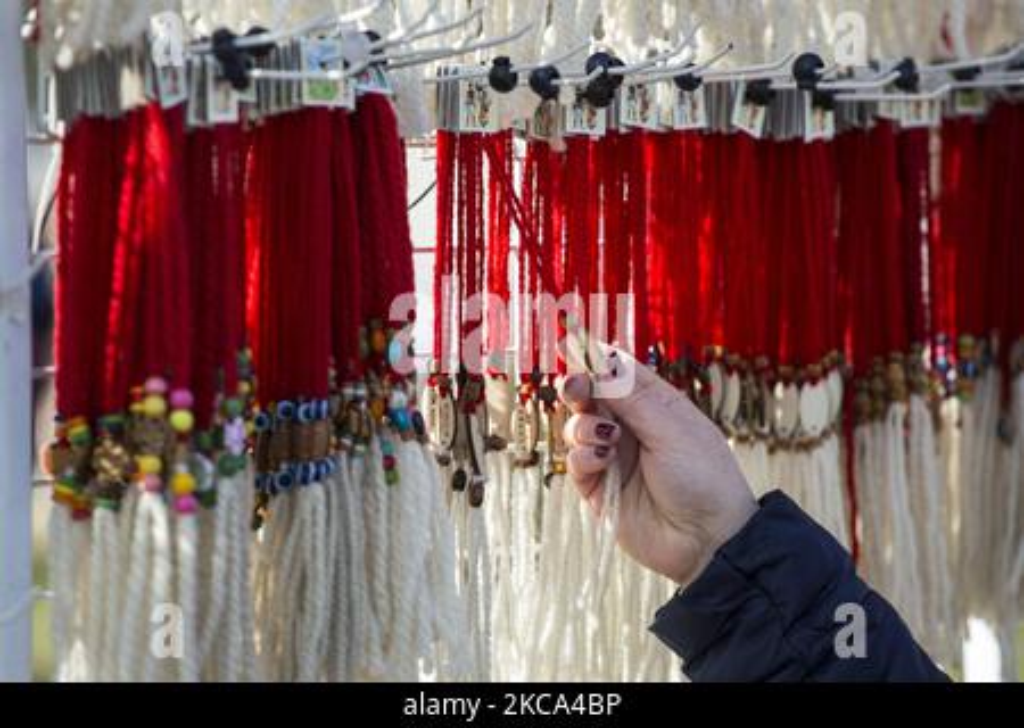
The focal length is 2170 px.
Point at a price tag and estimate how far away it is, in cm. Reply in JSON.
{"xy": [324, 64], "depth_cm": 116.0}
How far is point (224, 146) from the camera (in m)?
1.135
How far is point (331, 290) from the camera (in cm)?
118.6
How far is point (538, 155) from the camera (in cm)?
136.0
